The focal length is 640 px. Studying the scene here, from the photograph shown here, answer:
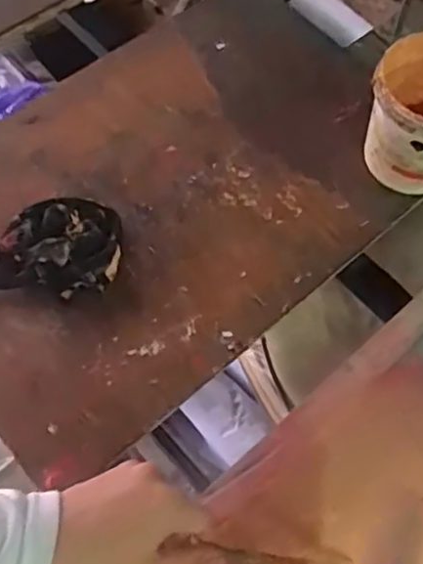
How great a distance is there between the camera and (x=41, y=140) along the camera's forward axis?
747mm

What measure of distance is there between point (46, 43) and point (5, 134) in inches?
38.86

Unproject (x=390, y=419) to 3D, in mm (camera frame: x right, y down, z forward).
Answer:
(165, 127, 579)

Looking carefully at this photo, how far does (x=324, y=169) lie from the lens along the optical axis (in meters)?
0.764

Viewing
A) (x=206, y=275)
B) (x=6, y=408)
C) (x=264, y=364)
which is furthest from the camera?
(x=264, y=364)

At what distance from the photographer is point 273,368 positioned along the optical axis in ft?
3.867

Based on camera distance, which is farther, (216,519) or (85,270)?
(85,270)

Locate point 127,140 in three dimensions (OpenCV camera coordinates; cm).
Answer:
(-9.6, -16.3, 75.8)

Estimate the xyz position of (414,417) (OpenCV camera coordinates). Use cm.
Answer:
(19.0, 12.7, 58.4)

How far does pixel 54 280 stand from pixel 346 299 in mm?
721

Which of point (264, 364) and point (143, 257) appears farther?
point (264, 364)

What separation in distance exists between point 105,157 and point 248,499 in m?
0.412

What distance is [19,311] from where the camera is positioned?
664 mm

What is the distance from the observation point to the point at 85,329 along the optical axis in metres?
0.653

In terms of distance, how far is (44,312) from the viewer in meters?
0.663

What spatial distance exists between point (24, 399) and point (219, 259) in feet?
0.787

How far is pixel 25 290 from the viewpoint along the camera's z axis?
667 millimetres

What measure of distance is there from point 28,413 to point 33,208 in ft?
0.695

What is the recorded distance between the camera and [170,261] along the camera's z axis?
688 millimetres

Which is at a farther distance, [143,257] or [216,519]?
[143,257]

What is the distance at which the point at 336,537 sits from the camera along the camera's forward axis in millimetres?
544

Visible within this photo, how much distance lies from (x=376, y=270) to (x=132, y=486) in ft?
1.587

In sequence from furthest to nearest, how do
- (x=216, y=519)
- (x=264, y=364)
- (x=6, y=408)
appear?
(x=264, y=364)
(x=6, y=408)
(x=216, y=519)
